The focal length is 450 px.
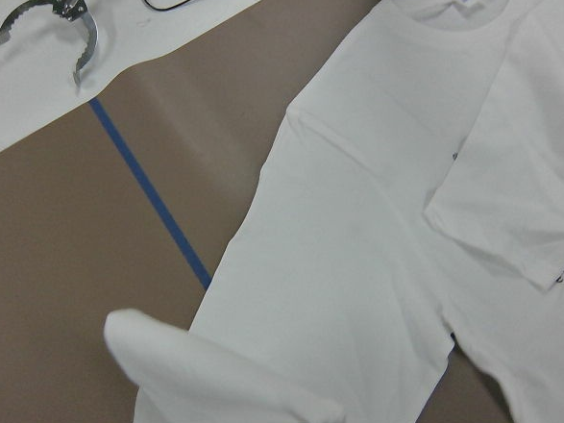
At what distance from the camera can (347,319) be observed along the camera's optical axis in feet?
1.256

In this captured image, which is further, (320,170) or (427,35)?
(427,35)

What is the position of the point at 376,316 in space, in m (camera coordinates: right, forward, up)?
(0.081, 0.382, -0.090)

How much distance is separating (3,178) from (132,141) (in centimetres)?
13.0

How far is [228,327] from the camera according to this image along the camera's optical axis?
15.04 inches

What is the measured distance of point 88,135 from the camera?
455mm

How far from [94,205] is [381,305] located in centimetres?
28.2

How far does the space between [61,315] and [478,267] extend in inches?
14.43

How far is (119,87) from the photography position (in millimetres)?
472

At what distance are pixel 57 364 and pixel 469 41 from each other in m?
0.499

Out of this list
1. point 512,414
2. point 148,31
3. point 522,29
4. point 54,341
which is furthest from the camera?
point 148,31

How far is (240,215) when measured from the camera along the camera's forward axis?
1.377 feet

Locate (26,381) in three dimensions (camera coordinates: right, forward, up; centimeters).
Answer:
(-21.4, 37.2, -14.2)

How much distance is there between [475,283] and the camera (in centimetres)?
38.4

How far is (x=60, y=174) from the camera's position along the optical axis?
1.441 ft

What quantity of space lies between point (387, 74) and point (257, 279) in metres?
0.248

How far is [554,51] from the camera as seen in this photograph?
42.6cm

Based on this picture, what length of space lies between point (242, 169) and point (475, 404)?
28.8 centimetres

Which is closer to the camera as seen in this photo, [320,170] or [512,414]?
[512,414]

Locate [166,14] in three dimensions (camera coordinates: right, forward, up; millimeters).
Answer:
(-152, 590, 259)

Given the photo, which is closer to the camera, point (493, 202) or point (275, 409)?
point (275, 409)

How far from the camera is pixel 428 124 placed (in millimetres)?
441

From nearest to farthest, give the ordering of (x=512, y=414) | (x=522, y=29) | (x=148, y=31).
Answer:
(x=512, y=414) < (x=522, y=29) < (x=148, y=31)
